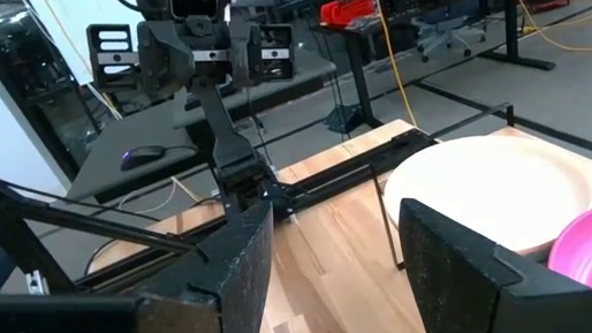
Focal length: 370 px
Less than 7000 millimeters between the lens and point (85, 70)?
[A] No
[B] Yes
[B] Yes
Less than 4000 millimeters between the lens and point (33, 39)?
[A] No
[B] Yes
[B] Yes
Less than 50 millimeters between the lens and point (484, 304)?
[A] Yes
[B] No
[B] No
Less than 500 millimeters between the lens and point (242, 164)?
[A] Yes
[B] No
[B] No
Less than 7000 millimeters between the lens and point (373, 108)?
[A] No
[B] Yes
[B] Yes
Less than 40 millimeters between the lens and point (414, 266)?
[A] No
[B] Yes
[A] No
